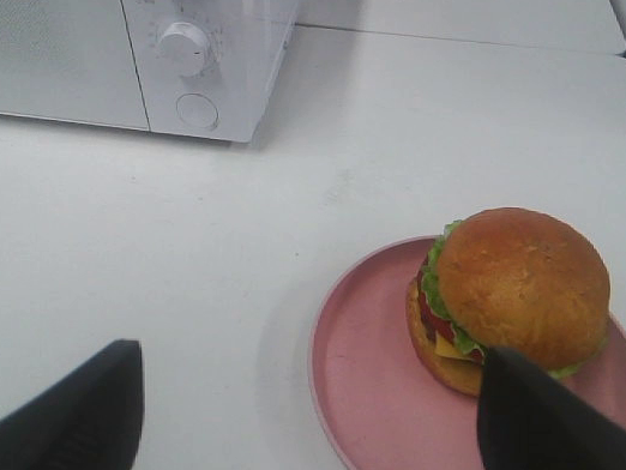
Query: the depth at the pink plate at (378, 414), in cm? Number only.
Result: 36.8
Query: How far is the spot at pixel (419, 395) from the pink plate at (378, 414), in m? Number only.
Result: 0.030
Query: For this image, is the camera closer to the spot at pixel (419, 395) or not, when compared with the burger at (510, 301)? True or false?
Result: false
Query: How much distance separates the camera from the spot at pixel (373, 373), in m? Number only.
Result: 0.385
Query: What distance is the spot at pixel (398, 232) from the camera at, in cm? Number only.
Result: 48.2
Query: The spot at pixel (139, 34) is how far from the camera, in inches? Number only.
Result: 18.5
